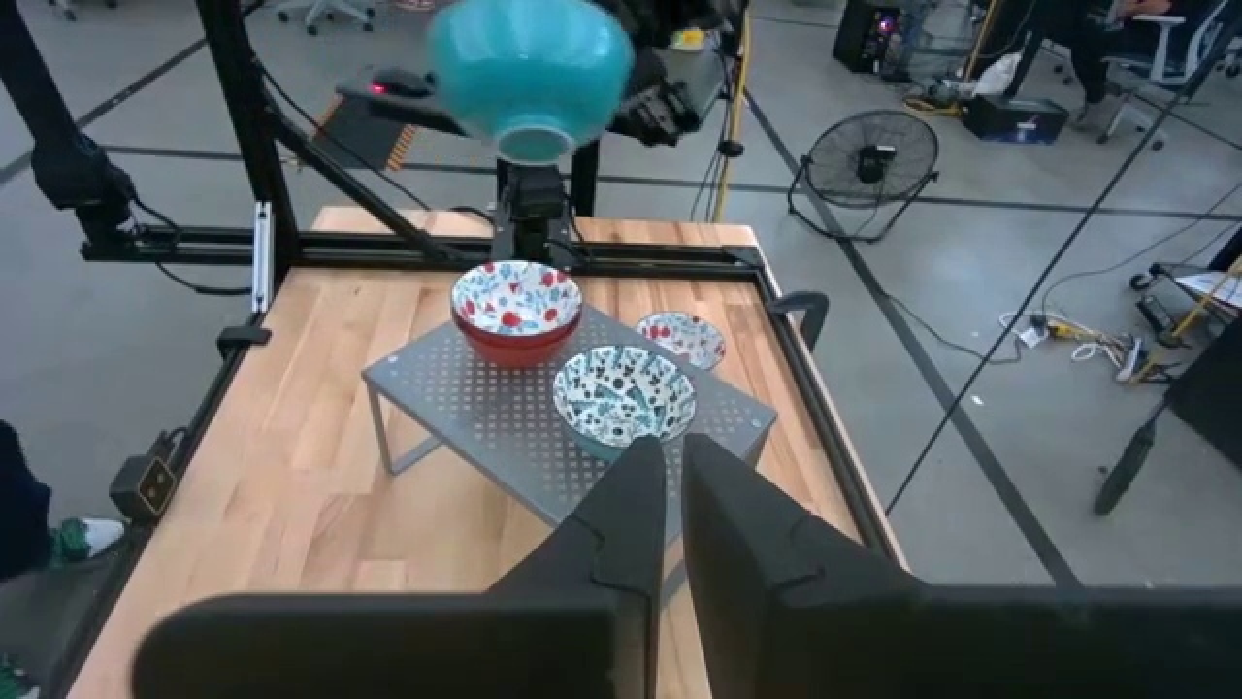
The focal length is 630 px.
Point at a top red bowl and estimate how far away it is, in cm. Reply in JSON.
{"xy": [515, 298], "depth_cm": 58.9}
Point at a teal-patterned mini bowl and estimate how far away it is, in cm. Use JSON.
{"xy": [623, 391], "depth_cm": 49.4}
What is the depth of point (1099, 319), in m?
2.567
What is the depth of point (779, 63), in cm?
472.4
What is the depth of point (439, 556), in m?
0.606
